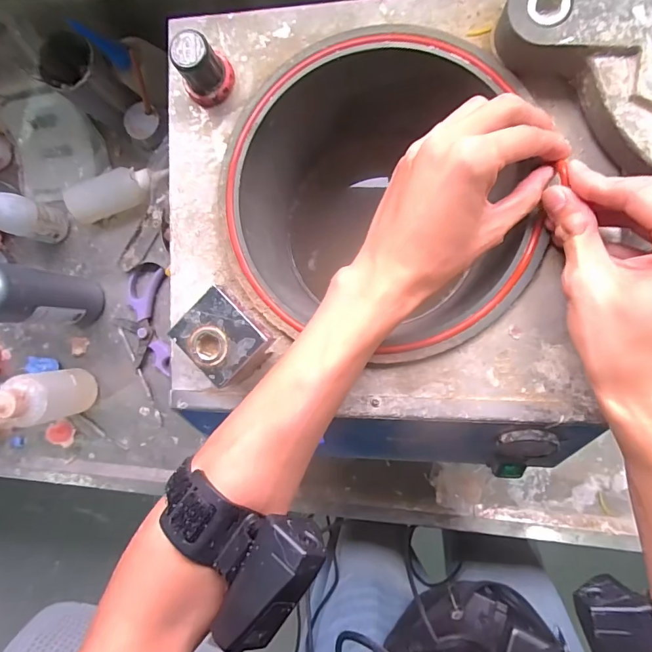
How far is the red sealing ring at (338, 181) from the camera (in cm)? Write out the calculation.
Endpoints: (386, 26), (386, 362)
Physical size ≈ 23.3 cm
Size in pixels = 362 − 26 = 336 px
Focal length ≈ 410 px
Distance = focal length × physical size ÷ size in pixels = 410 × 23.3 ÷ 336 = 28.4 cm
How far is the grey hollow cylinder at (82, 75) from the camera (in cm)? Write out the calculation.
Endpoints: (42, 43), (128, 108)
Physical size ≈ 12.8 cm
Size in pixels = √((128 − 42)² + (108 − 43)²) = 108 px
Distance = focal length × physical size ÷ size in pixels = 410 × 12.8 ÷ 108 = 48.6 cm
